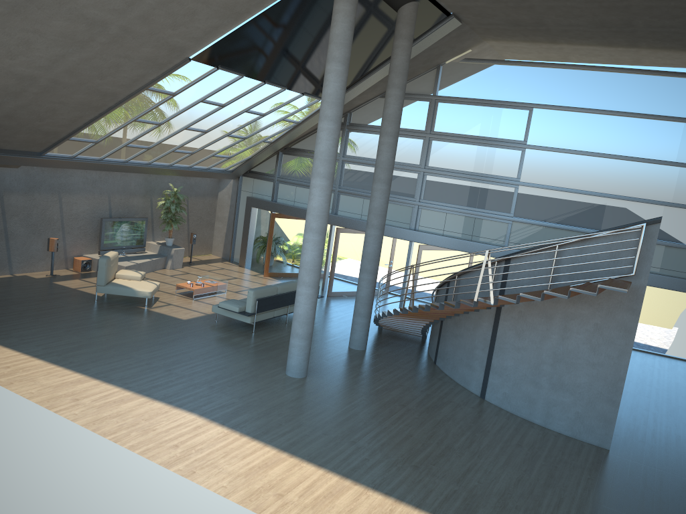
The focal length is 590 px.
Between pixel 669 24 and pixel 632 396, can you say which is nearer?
pixel 669 24

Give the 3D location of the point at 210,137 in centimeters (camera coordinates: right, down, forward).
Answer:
(-341, -306, 1522)

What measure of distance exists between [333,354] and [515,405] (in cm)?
363

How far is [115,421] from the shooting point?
7.84 m

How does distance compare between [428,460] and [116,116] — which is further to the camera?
[116,116]

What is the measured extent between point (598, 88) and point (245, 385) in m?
10.4

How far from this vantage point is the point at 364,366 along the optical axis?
1137cm

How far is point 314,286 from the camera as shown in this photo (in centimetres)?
1007

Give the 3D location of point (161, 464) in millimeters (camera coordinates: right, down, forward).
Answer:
(-2127, 2441, 6973)

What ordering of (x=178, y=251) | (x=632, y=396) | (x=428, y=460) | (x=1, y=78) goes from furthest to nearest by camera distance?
(x=178, y=251)
(x=632, y=396)
(x=1, y=78)
(x=428, y=460)

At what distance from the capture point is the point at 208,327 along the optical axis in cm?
1240

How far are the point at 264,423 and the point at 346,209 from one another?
366 inches

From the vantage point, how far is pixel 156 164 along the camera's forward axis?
16.0 m

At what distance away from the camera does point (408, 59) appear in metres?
11.5

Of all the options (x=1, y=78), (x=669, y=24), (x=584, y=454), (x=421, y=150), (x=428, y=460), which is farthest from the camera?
(x=421, y=150)

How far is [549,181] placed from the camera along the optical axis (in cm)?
1420

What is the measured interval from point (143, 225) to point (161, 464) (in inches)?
444

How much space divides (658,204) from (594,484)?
25.7 ft

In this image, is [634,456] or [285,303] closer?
[634,456]

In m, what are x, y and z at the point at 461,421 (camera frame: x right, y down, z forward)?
(1.88, 2.62, 9.42)

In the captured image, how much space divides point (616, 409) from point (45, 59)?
415 inches

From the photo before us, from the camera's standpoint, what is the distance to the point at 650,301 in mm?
23893

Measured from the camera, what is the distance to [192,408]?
8.55m
